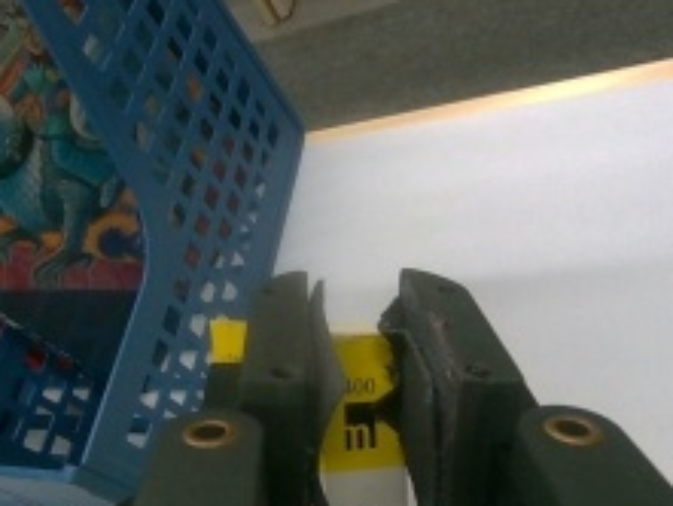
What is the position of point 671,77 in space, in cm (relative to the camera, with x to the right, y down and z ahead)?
(16.9, -8.8, 34.9)

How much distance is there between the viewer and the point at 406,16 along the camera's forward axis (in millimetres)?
1558

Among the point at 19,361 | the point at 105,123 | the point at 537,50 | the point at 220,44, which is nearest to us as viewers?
the point at 105,123

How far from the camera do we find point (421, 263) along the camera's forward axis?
34.1 cm

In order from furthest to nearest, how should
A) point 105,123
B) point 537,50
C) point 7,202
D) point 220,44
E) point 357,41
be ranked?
point 357,41
point 537,50
point 220,44
point 7,202
point 105,123

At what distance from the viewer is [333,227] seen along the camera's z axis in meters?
0.379

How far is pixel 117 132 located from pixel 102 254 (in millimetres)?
84

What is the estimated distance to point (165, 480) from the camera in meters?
0.061

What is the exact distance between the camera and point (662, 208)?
30.6 cm

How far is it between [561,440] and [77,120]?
0.304 metres

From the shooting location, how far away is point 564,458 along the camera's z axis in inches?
2.61

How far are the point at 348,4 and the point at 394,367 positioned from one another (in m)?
1.702

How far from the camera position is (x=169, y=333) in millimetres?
296

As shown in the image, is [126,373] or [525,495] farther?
[126,373]

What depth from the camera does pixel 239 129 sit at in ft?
1.186

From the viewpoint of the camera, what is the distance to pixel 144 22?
0.976 ft

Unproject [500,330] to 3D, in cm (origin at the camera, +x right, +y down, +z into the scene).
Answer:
(7.4, 3.5, 30.2)

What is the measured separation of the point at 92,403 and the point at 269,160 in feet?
0.556

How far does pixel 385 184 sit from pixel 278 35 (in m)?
1.475

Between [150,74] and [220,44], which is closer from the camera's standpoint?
[150,74]

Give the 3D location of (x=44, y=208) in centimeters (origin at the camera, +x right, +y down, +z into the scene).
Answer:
(-13.8, -2.1, 30.6)

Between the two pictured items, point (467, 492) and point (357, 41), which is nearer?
point (467, 492)
